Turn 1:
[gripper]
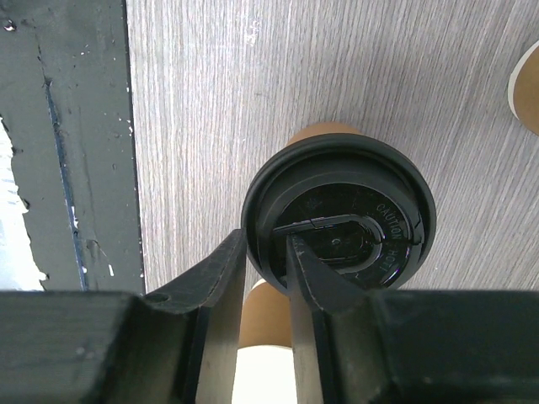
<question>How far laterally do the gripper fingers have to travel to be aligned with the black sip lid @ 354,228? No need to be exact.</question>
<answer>0.04 metres to the right</answer>
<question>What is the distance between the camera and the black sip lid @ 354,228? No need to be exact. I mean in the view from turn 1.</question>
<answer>about 0.14 metres</answer>
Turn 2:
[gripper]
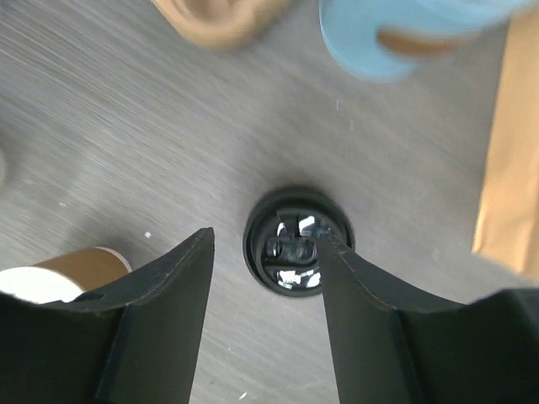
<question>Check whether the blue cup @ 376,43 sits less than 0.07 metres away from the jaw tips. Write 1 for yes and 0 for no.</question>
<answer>0</answer>
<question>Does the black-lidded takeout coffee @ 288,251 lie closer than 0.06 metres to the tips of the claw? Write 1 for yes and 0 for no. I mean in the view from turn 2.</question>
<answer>0</answer>
